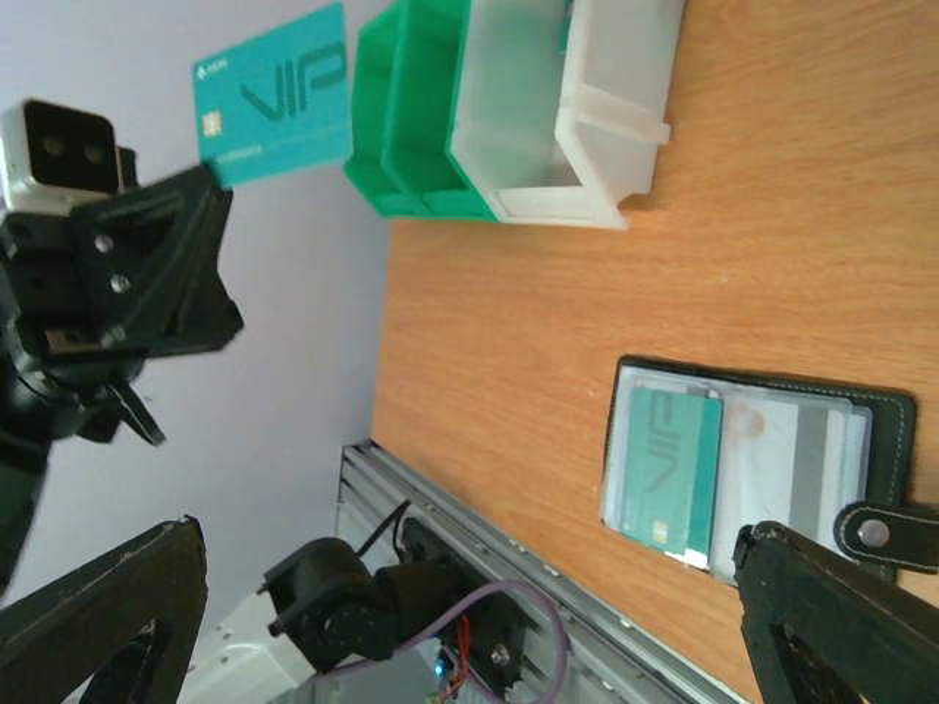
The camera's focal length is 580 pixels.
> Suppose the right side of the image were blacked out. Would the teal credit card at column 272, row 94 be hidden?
no
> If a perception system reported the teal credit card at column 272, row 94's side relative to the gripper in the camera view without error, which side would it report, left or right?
left
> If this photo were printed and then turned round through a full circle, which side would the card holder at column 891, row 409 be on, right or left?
right
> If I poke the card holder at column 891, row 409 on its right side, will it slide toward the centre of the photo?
yes
